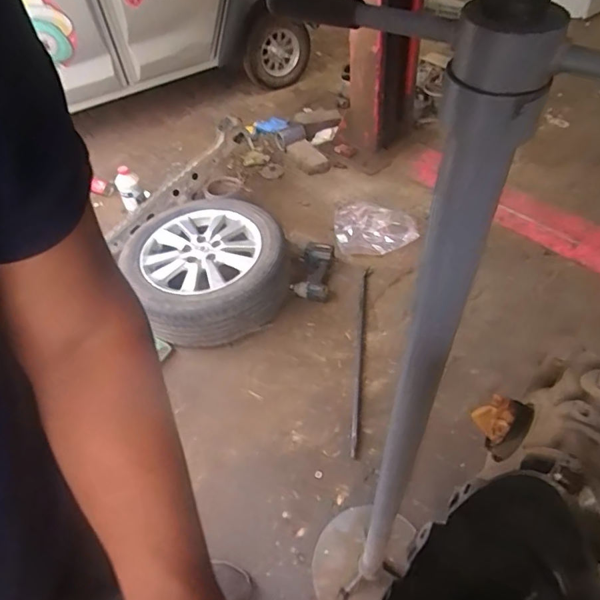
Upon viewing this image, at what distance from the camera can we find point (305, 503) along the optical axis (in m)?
1.28

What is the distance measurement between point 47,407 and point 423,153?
6.877 ft

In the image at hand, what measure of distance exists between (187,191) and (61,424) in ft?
5.64

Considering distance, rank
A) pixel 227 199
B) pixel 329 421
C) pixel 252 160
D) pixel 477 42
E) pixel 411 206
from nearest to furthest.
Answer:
pixel 477 42 < pixel 329 421 < pixel 227 199 < pixel 411 206 < pixel 252 160

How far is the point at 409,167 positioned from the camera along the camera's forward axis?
2.15m

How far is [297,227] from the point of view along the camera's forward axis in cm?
210.6

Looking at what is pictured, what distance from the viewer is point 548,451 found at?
0.31 m

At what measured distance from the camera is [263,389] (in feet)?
5.06

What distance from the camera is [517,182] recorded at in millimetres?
2209

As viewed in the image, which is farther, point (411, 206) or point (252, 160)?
point (252, 160)

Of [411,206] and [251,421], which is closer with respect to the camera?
[251,421]

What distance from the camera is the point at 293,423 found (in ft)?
4.71

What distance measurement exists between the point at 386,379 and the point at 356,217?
0.78 metres

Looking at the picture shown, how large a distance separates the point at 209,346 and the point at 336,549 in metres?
0.73

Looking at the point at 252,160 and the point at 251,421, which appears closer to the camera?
the point at 251,421

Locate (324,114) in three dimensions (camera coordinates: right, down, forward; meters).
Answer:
(0.128, -0.977, 2.428)

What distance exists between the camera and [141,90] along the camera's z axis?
2.38m

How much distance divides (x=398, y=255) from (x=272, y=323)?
1.892 feet

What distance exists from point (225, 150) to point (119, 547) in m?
1.89

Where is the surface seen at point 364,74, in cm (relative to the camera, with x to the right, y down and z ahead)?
(28.2, -99.2, 201.4)

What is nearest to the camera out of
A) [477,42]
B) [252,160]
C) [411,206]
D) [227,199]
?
[477,42]

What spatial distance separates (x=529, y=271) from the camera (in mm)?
1768

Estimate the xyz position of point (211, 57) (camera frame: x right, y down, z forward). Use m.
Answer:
(-0.462, -1.262, 2.398)
